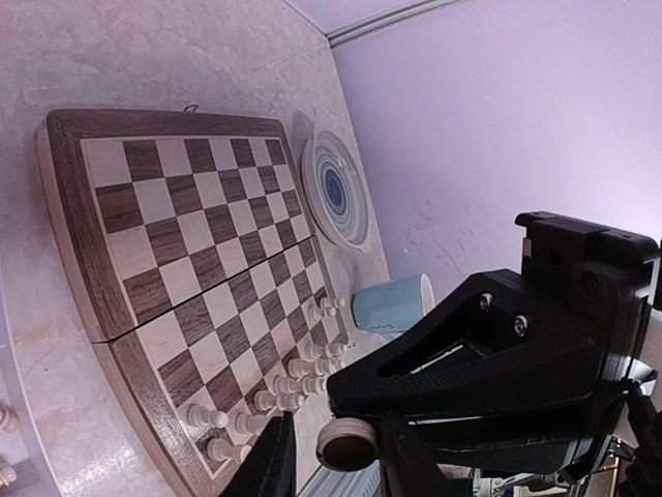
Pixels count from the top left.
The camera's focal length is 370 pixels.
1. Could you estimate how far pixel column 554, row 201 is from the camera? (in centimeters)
65 centimeters
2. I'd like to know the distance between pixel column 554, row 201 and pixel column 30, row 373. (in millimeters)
823 millimeters
